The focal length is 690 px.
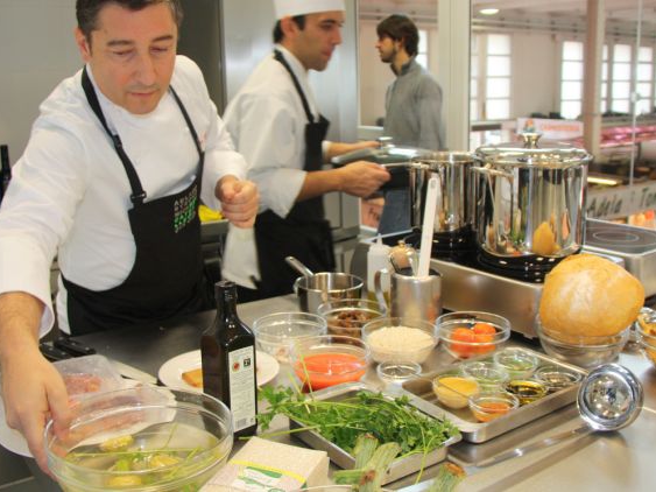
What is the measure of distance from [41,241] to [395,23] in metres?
2.50

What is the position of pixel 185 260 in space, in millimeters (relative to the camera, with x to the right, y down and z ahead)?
(-388, 40, 1884)

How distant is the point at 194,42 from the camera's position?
12.0ft

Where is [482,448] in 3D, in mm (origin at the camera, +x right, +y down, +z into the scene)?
(232, 302, 1029)

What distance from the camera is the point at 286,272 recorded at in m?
2.53

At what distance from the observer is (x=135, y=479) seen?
79 centimetres

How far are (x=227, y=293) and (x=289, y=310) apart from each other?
73 cm

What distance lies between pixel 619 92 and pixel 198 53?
6.90 ft

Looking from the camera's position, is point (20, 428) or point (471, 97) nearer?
point (20, 428)

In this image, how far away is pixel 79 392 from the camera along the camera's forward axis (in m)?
1.19

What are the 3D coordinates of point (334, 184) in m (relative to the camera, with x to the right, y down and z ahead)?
(0.03, -0.22, 2.48)

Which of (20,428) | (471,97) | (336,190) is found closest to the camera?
(20,428)

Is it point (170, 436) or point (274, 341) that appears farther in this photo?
point (274, 341)

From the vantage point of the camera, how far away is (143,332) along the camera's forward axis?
164cm

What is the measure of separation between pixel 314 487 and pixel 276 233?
178cm

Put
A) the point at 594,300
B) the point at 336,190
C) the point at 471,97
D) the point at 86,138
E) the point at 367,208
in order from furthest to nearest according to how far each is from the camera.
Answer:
the point at 367,208
the point at 471,97
the point at 336,190
the point at 86,138
the point at 594,300

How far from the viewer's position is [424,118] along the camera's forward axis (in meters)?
3.17

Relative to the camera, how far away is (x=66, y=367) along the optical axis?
131cm

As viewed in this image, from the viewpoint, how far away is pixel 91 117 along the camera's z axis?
5.40 ft

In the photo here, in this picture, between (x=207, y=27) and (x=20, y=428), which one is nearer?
(x=20, y=428)

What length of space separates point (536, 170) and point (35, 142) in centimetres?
110

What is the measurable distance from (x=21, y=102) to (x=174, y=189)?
1802 mm

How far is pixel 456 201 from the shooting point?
5.60 feet
